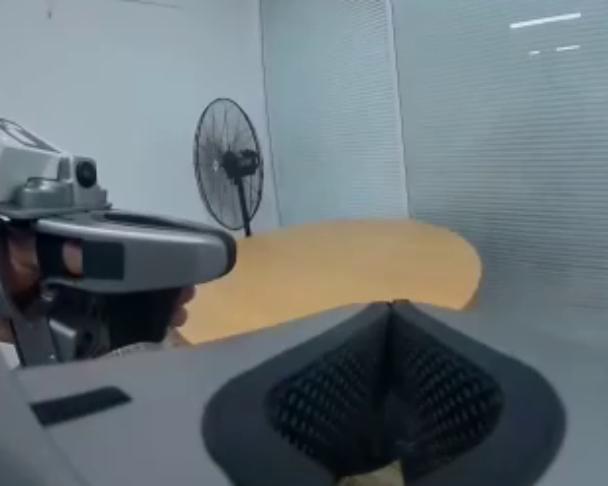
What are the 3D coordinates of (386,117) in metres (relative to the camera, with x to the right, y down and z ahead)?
(0.369, -0.577, 1.255)

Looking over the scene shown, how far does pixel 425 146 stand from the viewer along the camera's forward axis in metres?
1.166

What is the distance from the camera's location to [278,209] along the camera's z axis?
217.2 centimetres

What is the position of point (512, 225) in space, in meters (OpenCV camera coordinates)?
(0.815, -0.032, 1.005)

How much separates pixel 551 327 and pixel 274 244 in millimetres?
1226

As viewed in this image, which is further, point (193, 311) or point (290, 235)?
point (290, 235)

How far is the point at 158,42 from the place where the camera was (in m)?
1.594

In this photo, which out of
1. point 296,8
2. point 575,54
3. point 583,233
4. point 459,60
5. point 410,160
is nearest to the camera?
point 575,54

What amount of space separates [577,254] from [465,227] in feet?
1.565

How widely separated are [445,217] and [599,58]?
2.940 feet

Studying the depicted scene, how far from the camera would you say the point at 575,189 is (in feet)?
2.537

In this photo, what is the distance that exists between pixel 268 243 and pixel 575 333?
1.348 m

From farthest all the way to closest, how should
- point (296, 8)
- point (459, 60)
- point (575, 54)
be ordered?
point (296, 8) > point (459, 60) > point (575, 54)

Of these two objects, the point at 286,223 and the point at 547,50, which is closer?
the point at 547,50

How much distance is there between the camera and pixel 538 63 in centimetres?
69.6

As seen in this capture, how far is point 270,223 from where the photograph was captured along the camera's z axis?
2.225 metres

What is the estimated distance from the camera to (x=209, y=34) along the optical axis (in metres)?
1.751

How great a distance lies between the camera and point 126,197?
5.645ft

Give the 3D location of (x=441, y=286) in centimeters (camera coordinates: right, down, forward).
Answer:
(34.5, 12.5, 72.9)

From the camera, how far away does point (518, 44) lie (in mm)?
715

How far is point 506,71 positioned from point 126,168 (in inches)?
78.90

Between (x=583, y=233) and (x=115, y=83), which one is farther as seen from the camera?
(x=115, y=83)

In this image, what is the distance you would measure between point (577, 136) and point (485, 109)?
1.214ft
